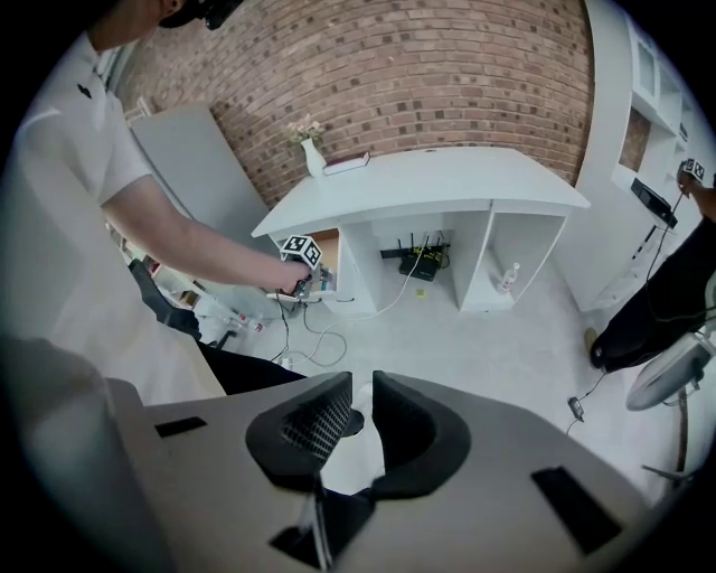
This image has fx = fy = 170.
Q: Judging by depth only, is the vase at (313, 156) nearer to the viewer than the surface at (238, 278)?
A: no
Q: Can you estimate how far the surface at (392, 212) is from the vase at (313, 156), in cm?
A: 65.5 centimetres
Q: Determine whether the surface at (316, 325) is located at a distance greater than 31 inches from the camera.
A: yes
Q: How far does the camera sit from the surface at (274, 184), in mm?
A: 1030 millimetres
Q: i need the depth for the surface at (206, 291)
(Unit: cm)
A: 110.5 centimetres
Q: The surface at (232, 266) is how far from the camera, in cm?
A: 27.4 centimetres
